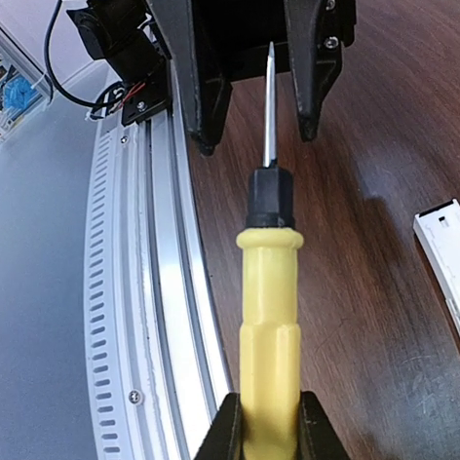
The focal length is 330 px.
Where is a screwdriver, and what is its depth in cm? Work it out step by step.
Position in the image: (269, 243)
Edge pixels: (243, 254), (296, 254)
Apparent span = 296 - 243 = 53 px
Real span ~ 1.4 cm
Distance from the camera = focal length * real span / apparent span = 330 * 1.4 / 53 = 8.7 cm
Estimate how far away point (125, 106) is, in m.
0.378
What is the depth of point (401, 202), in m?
0.213
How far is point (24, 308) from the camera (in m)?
0.295
